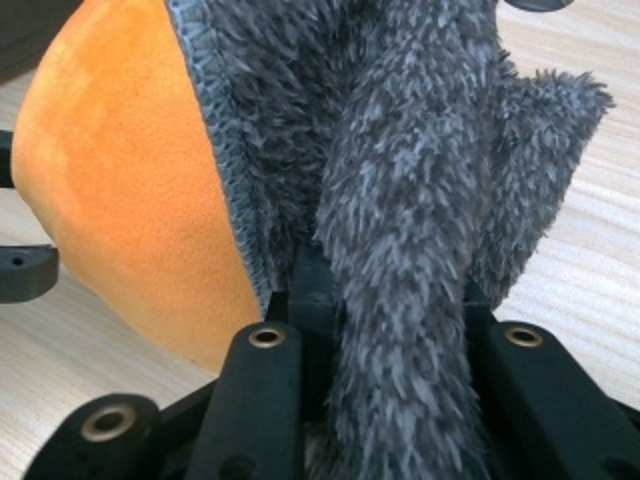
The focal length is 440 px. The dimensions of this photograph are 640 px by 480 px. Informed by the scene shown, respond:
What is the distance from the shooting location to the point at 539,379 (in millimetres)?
62

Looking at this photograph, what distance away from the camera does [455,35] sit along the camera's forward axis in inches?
3.25

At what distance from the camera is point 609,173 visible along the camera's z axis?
0.699ft

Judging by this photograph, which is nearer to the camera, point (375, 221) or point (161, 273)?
point (375, 221)

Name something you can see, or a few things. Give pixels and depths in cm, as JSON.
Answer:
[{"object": "grey fuzzy fabric", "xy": [409, 201], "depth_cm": 7.4}]

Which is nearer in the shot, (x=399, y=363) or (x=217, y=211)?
(x=399, y=363)

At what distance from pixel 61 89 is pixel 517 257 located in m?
0.12

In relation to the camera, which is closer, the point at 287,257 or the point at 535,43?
the point at 287,257

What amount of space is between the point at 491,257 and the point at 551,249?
0.11m

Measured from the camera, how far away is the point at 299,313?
7.6 cm

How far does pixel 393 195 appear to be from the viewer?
75 millimetres

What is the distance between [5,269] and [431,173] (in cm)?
12.4

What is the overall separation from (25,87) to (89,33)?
0.776 feet

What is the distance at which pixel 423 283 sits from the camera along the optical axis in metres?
0.07

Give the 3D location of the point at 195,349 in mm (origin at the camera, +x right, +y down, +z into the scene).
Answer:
(-38, 34, 134)

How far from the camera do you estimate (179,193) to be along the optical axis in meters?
0.11

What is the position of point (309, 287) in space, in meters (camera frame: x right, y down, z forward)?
(-0.002, 0.008, 0.079)

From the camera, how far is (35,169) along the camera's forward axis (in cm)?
13.1
